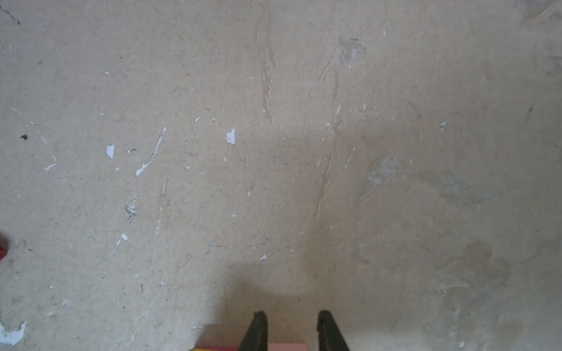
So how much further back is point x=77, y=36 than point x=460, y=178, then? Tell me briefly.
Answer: The camera's distance to point x=77, y=36 is greater than its distance to point x=460, y=178 by 0.035 meters.
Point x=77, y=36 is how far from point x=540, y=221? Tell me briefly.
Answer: The distance from point x=540, y=221 to point x=77, y=36 is 0.286 meters.
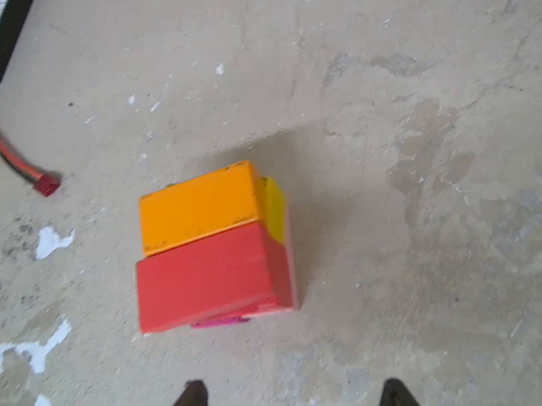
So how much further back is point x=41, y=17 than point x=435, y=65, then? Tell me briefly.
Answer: The camera's distance to point x=41, y=17 is greater than its distance to point x=435, y=65 by 0.119 meters.
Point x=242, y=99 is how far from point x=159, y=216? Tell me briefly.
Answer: The distance from point x=159, y=216 to point x=242, y=99 is 0.112 meters.
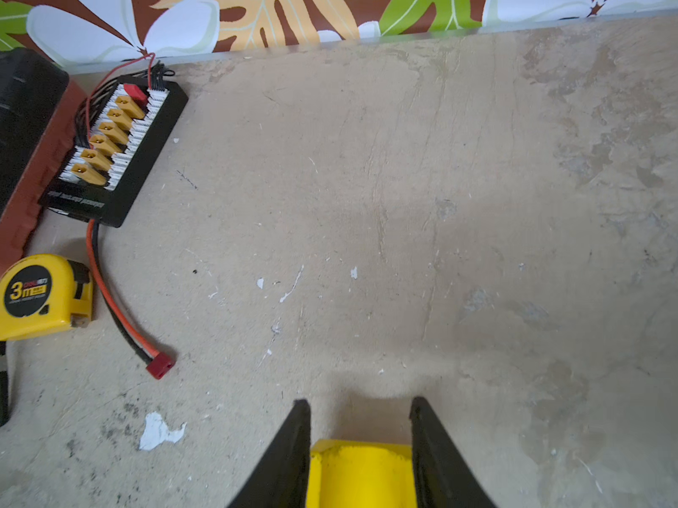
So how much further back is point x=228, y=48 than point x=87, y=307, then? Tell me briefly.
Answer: The camera's distance to point x=228, y=48 is greater than its distance to point x=87, y=307 by 0.114 meters.
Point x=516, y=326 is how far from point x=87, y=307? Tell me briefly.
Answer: The distance from point x=87, y=307 to point x=516, y=326 is 0.307 meters.
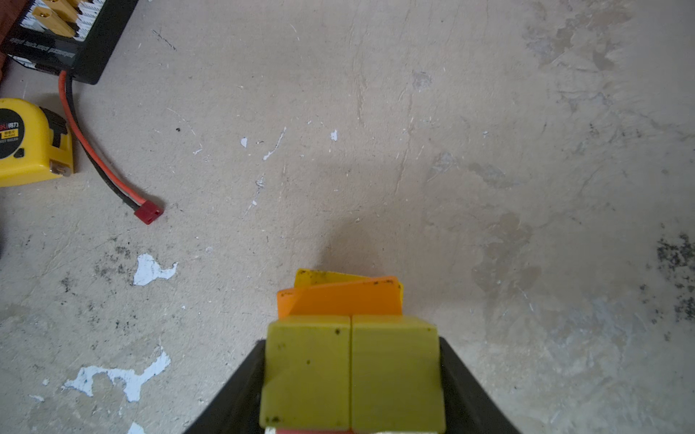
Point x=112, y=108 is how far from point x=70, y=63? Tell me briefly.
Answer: The distance from point x=70, y=63 to point x=112, y=108 is 0.037 meters.
